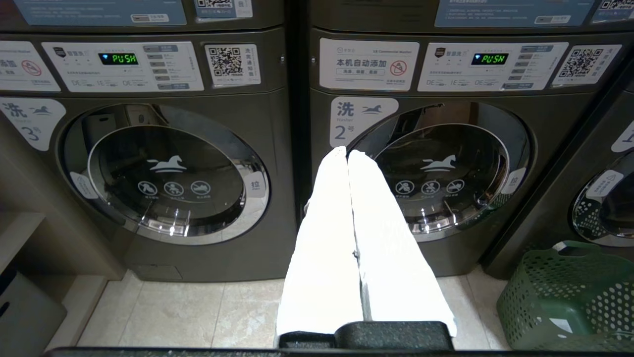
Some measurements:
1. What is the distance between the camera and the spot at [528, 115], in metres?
0.768 metres
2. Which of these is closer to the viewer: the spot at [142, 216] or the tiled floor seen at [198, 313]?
the spot at [142, 216]
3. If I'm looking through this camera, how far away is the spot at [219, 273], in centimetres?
126.9 centimetres
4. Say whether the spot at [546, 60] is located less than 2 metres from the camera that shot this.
yes
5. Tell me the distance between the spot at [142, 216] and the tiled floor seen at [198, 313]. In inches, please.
18.3 inches
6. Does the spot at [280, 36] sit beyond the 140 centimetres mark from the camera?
no
